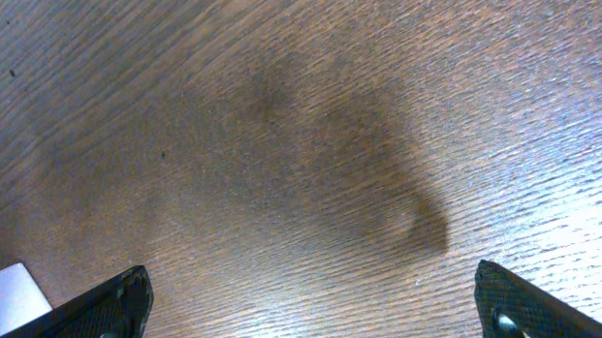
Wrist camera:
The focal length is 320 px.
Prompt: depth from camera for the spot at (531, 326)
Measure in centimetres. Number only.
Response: 6.7

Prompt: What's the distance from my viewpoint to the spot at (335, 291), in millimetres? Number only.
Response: 129

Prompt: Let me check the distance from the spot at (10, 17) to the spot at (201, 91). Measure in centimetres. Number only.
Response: 10.0

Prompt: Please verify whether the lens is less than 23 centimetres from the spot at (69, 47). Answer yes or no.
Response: yes

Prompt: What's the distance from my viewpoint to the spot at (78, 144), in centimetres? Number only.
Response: 14.8

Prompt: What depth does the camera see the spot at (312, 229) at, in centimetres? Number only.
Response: 12.5

